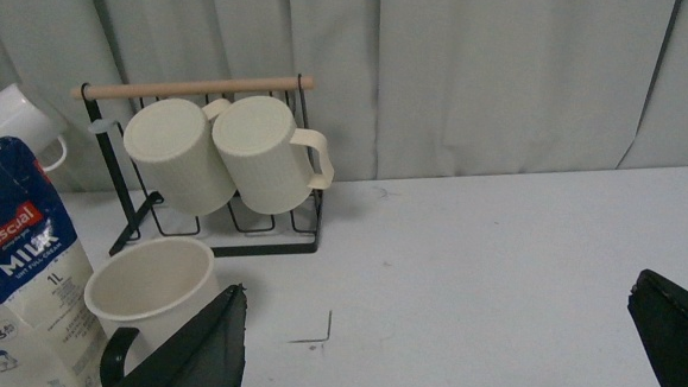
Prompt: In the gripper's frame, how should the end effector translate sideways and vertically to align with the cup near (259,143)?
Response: 11.6 cm left / 11.0 cm down

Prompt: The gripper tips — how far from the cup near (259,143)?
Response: 34.2 cm

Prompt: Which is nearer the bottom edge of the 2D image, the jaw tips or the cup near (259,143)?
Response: the jaw tips

